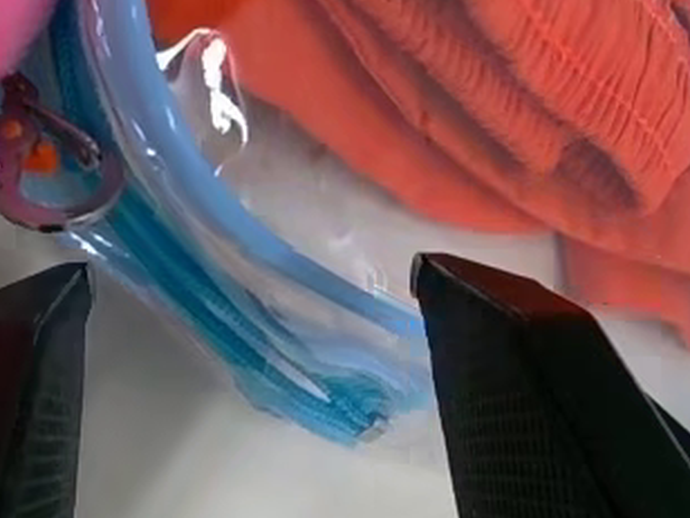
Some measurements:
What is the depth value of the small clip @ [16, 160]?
0.100 m

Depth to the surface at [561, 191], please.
0.168 m

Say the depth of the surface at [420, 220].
0.160 m

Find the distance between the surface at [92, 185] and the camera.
0.104 m

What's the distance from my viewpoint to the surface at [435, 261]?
0.102 m

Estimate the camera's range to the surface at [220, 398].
0.147 m

